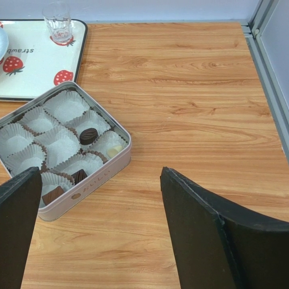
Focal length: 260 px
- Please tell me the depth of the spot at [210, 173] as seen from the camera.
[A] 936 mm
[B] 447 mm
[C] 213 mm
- B
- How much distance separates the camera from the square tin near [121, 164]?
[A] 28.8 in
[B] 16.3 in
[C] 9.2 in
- B
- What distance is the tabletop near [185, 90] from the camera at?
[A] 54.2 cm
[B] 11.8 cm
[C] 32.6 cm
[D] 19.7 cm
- A
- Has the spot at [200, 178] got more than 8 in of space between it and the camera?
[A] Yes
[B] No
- A
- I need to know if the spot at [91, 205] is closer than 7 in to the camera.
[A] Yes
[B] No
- B
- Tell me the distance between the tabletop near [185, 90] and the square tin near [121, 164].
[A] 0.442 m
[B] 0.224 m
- B
